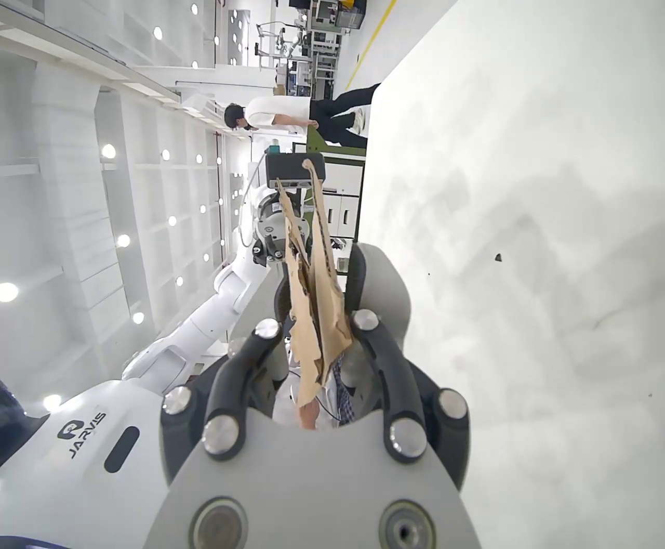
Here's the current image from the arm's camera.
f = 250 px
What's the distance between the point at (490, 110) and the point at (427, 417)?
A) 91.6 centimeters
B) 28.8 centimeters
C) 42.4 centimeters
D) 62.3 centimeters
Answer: B
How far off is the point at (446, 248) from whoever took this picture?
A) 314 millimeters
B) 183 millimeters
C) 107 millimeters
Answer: A
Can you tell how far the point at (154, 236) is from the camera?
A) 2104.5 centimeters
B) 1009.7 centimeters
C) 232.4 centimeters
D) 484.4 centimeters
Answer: D
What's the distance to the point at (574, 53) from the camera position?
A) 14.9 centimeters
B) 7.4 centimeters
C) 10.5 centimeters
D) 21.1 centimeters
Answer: A
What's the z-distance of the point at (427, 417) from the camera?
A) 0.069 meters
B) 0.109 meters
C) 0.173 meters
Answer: A
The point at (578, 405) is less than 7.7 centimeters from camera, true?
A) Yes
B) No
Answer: B
